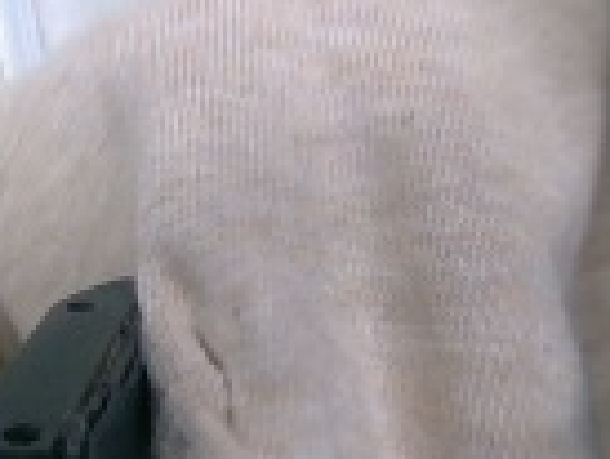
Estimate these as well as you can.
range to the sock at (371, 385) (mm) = 106
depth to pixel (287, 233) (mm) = 106
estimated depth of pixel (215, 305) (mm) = 101
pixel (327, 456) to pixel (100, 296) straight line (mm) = 30
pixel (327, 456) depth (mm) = 100
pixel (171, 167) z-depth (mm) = 105
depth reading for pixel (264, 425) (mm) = 99
